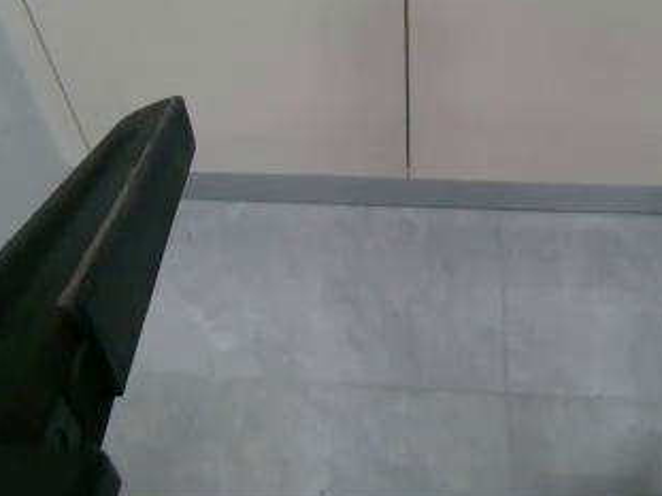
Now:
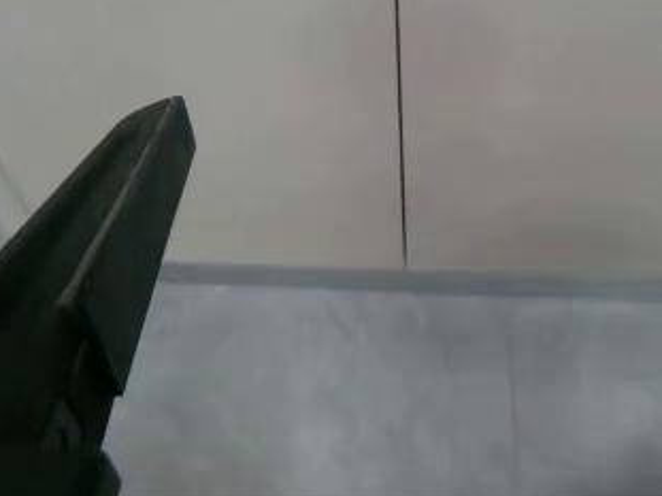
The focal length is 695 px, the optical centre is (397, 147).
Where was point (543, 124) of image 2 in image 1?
[528, 33]
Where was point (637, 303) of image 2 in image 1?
[614, 218]
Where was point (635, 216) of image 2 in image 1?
[609, 122]
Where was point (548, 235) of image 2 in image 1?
[533, 142]
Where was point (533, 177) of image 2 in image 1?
[520, 85]
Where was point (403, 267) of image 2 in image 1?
[407, 175]
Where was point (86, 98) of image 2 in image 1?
[137, 9]
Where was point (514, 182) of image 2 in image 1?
[503, 89]
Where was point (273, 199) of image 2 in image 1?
[294, 106]
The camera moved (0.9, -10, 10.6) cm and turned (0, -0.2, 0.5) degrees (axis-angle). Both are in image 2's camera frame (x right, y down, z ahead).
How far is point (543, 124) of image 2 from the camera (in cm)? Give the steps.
Match in image 1: (528, 33)
Lens distortion: small
With the camera's turn undone = (528, 33) rotated by (0, 0.2, -0.5) degrees = (530, 32)
Parallax in y = 32 - 124 = -92 px
Pixels from centre = 32 - 147 = -115 px
Depth = (focal length * move down - pixels from centre * move ahead) / parallax = (695 * (-10) - (-115) * 10.6) / (-92) = (-6950 - (-1219)) / (-92) = -5731 / (-92) = 62.3 cm
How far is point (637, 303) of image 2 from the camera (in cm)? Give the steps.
Match in image 1: (614, 218)
Lens distortion: small
With the camera's turn undone = (614, 218) rotated by (0, 0.2, -0.5) degrees = (617, 216)
Parallax in y = 216 - 303 = -87 px
Pixels from centre = 216 - 147 = 69 px
Depth = (focal length * move down - pixels from centre * move ahead) / parallax = (695 * (-10) - 69 * 10.6) / (-87) = (-6950 - 731.4) / (-87) = -7681.4 / (-87) = 88.3 cm
